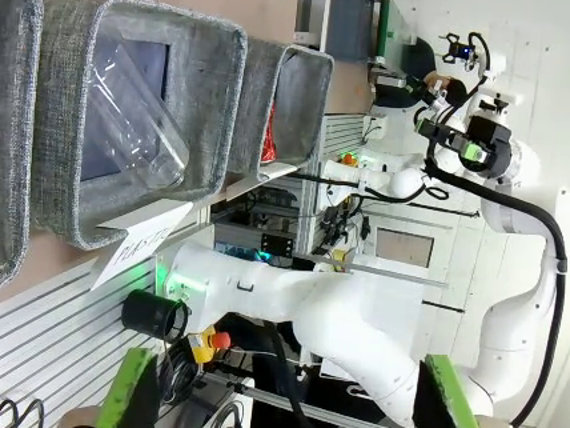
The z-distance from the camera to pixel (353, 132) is 242.9 centimeters.
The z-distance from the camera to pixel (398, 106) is 277.5 centimeters.
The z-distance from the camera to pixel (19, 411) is 61.9 centimeters.
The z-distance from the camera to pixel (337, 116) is 206.9 centimeters.
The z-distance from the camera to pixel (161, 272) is 94.1 centimeters.
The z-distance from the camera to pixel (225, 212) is 245.5 centimeters.
